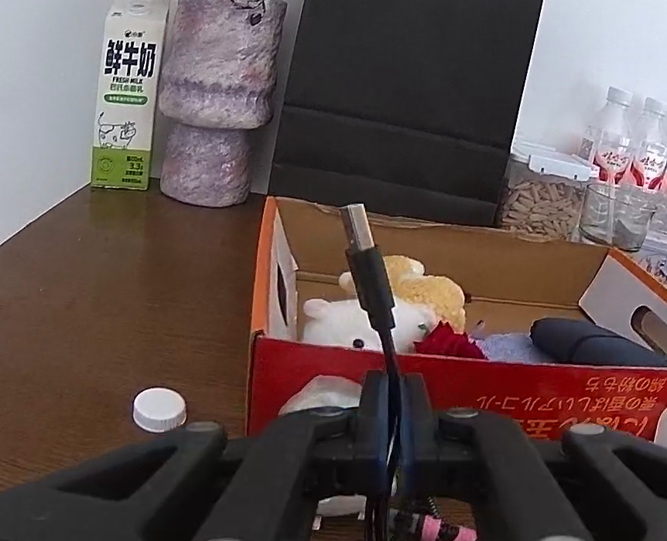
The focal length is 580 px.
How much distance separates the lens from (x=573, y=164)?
0.624m

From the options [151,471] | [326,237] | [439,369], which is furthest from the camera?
[326,237]

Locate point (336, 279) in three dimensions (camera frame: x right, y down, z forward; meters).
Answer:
(0.003, 0.008, 0.505)

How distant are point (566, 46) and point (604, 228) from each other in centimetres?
24.9

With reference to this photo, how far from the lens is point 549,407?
30.0cm

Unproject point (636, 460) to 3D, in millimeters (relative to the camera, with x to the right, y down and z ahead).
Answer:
(48, 31, 80)

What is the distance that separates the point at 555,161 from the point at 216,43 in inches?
15.70

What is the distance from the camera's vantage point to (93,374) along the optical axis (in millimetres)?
333

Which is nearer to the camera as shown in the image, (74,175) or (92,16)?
(92,16)

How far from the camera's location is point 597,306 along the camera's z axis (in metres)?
0.510

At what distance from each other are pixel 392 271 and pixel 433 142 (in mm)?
245

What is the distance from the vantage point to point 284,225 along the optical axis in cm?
48.6

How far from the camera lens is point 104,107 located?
24.23 inches

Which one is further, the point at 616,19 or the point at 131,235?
the point at 616,19

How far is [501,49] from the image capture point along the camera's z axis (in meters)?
0.567

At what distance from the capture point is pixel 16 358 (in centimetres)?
32.9

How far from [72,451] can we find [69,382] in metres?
0.062

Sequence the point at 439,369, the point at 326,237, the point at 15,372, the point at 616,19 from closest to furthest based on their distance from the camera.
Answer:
1. the point at 439,369
2. the point at 15,372
3. the point at 326,237
4. the point at 616,19

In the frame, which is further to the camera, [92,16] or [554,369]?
[92,16]

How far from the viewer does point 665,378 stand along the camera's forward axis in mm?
300

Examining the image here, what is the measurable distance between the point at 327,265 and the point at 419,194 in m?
0.182

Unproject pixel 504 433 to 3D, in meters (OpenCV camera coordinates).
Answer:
(0.028, 0.028, 0.092)

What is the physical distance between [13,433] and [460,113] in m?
0.519
